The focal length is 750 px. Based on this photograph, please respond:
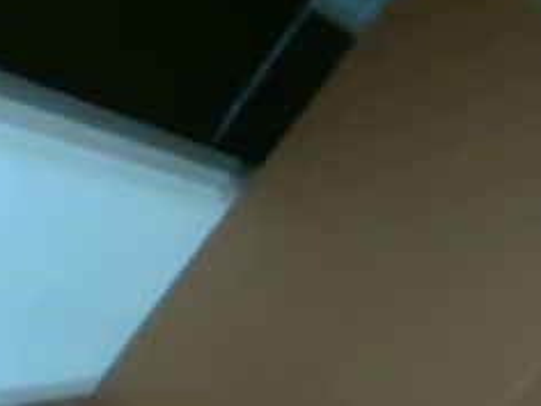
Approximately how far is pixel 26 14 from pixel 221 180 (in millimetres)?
331

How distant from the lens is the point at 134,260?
93.2cm

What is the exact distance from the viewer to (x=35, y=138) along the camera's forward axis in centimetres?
66.2

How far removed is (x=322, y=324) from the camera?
37.45 inches

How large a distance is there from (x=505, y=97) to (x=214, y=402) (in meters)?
0.522

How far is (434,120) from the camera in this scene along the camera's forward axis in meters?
0.930

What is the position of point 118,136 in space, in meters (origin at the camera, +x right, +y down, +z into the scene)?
(-0.158, -0.068, 0.757)

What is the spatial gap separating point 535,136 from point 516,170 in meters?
0.041

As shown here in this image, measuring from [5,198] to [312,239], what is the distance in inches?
16.70

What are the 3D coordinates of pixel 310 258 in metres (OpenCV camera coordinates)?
(0.046, 0.071, 0.970)

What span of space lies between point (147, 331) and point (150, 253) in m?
0.158

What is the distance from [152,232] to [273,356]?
226 millimetres

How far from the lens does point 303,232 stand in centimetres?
97.7

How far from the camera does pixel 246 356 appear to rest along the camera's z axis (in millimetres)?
988

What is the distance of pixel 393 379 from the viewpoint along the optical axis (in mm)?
908

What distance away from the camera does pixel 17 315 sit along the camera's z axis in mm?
809

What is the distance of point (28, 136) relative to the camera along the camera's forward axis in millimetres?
652

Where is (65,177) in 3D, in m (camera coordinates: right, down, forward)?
(-0.206, -0.025, 0.725)
